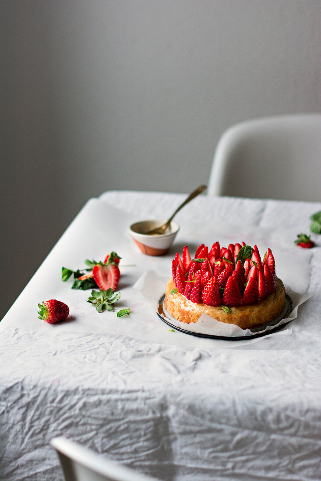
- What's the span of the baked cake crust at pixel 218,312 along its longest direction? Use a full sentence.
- In real life, the baked cake crust at pixel 218,312 is about 15.3 cm long.
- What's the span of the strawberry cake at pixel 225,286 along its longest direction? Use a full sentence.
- In real life, the strawberry cake at pixel 225,286 is about 15.4 cm long.
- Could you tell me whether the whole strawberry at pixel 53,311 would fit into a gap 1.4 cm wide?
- No
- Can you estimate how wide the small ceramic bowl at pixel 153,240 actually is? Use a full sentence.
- The width of the small ceramic bowl at pixel 153,240 is 7.4 cm.
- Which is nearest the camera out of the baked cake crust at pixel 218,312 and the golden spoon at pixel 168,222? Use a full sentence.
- Of the baked cake crust at pixel 218,312 and the golden spoon at pixel 168,222, the lower depth value goes to the baked cake crust.
